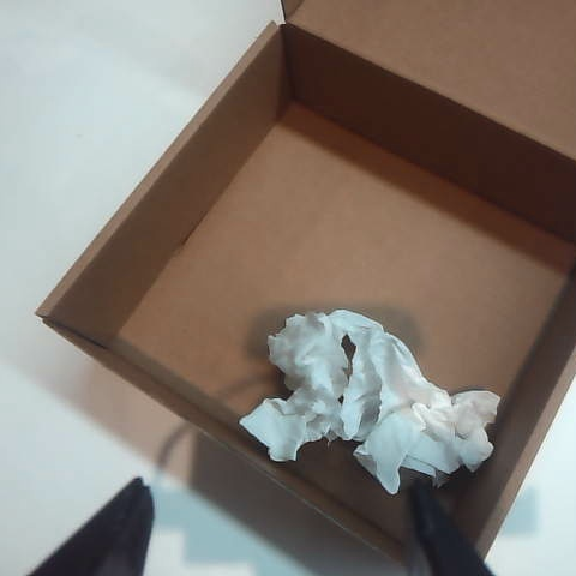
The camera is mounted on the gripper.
finger-to-shallow brown cardboard box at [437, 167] gap: 24.7 cm.
